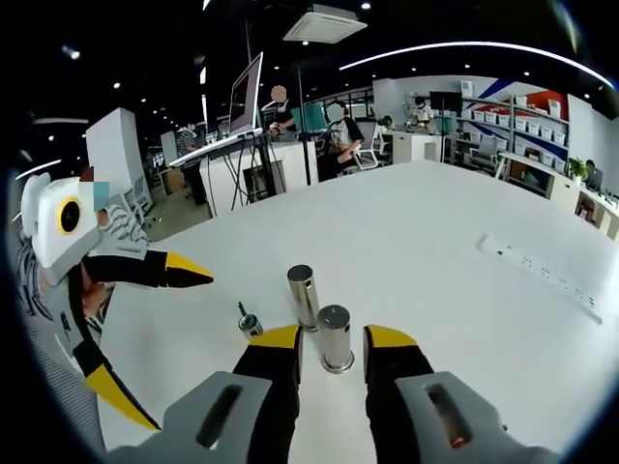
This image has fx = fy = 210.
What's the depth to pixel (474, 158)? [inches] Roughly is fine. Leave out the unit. 124
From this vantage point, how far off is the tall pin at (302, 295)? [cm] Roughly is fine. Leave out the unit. 15
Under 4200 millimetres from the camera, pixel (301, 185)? Yes
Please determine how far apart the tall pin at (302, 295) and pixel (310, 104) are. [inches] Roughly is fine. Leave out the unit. 69
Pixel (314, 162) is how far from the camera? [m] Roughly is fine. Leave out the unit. 2.04
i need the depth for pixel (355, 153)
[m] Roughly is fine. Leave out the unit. 2.11
